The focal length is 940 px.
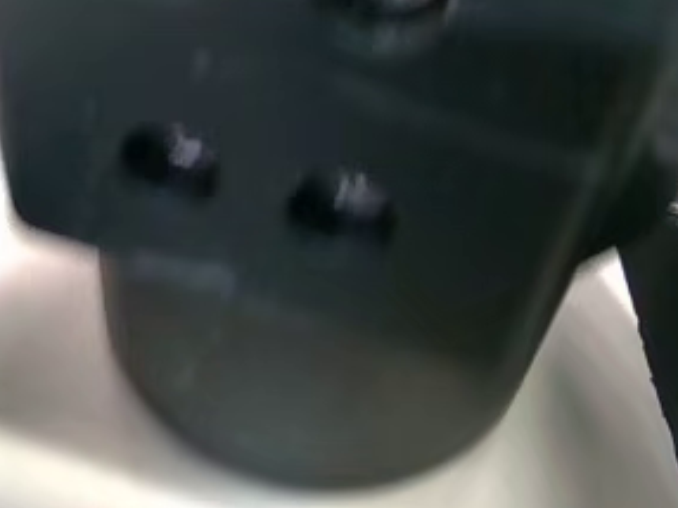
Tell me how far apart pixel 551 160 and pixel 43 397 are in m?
0.066

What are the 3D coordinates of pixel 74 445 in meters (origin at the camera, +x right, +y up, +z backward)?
(-0.028, -0.020, -0.099)

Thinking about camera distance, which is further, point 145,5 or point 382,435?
point 382,435

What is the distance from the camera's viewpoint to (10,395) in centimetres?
10.1

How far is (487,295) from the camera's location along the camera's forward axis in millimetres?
69

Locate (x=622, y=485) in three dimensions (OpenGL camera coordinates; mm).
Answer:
(28, -23, -103)

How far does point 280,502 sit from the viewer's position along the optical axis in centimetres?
9.8

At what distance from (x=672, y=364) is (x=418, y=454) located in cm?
2.6

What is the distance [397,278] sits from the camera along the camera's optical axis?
6.7cm

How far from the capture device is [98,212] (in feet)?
0.206

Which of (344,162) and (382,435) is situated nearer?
(344,162)

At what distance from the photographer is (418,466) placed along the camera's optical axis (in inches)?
3.92

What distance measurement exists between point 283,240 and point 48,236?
1.7 centimetres

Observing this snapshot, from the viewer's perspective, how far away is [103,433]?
100 mm

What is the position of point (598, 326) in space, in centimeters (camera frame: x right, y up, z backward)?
(2.9, -0.8, -11.4)

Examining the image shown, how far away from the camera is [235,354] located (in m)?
0.087

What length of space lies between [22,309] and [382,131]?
0.066m

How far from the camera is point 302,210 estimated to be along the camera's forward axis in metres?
0.062

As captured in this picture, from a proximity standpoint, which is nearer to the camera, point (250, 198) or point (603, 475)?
point (250, 198)

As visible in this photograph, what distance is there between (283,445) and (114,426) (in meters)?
0.019
